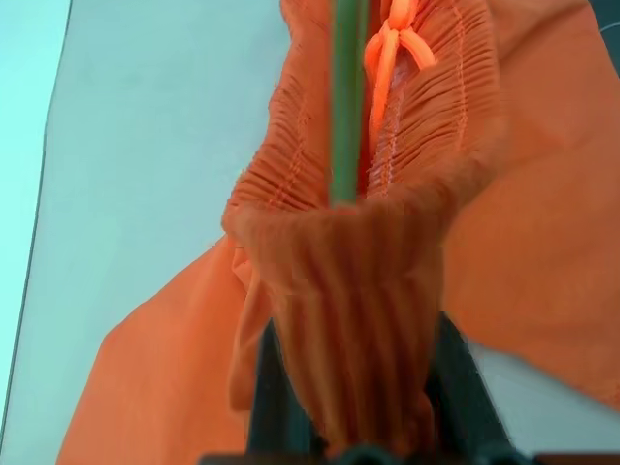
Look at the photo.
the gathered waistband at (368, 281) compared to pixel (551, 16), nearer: The gathered waistband at (368, 281).
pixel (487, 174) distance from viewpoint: 7.3cm.
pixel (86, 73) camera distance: 35.6cm.
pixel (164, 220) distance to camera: 26.9cm.
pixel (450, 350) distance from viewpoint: 6.8cm.
